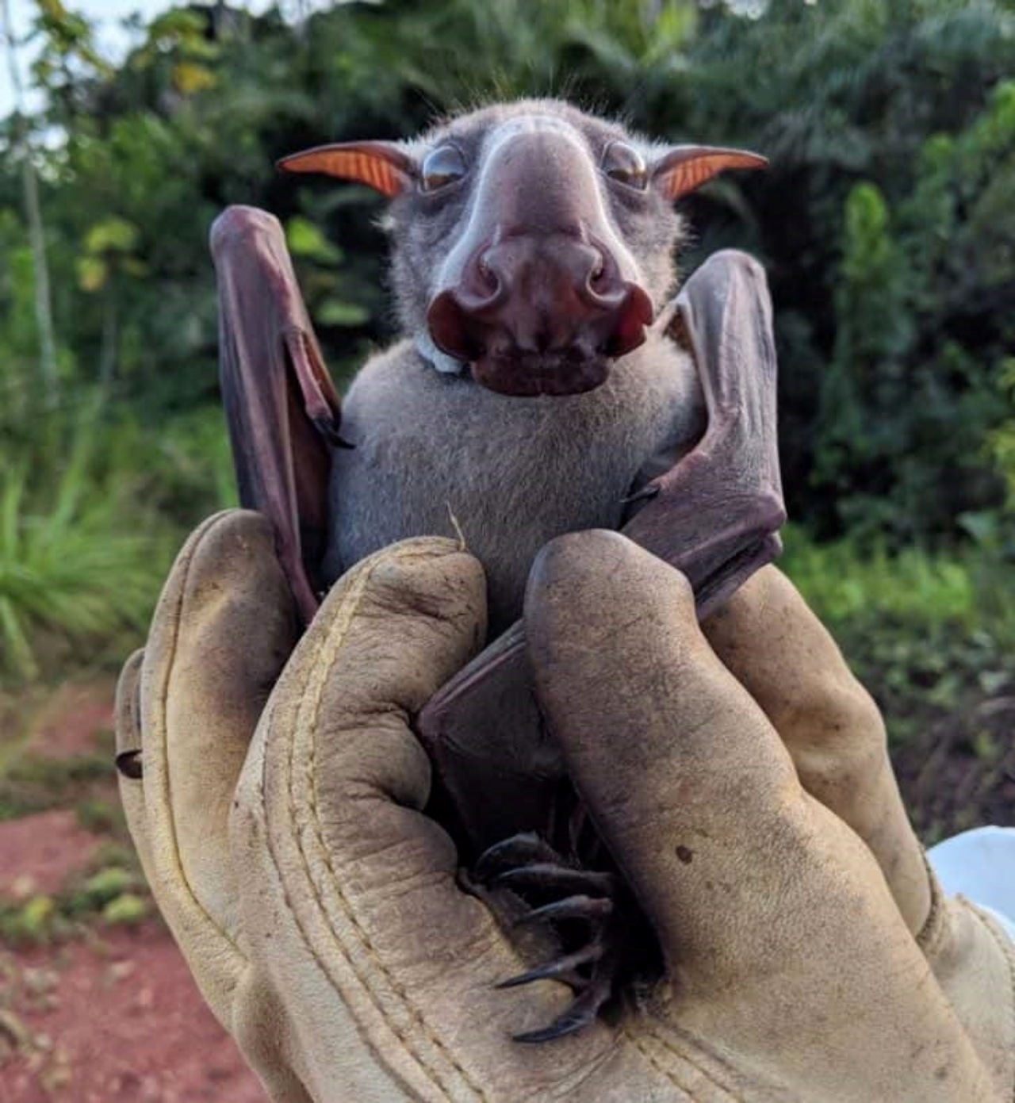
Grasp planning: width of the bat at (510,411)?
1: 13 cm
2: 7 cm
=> 1
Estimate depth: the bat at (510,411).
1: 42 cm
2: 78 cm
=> 1
